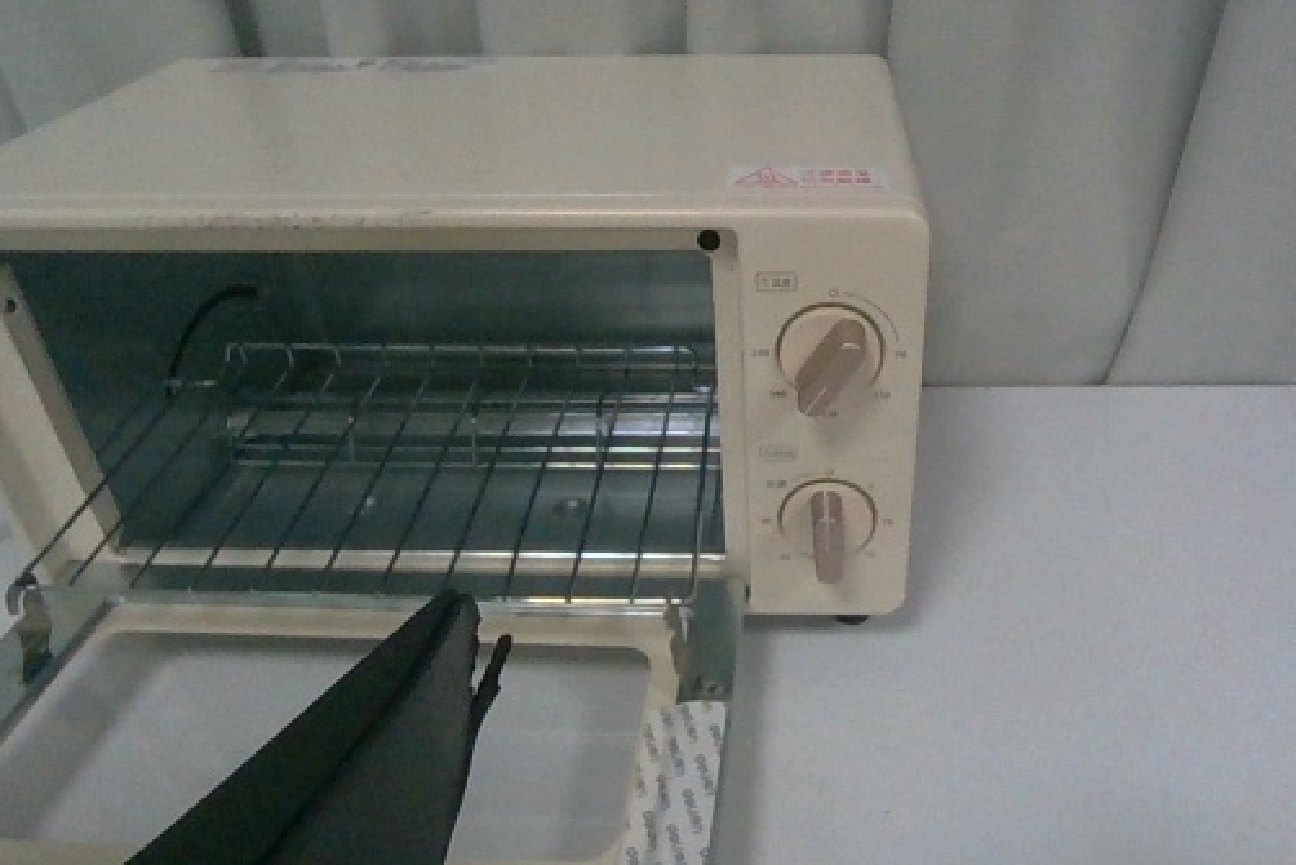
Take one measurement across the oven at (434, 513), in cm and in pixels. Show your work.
Real span ≈ 34.9 cm
Endpoints: (14, 513), (907, 513)
Apparent span = 907 - 14 = 893 px
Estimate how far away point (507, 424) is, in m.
0.50
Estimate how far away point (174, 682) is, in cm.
42.7
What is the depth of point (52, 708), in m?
0.42
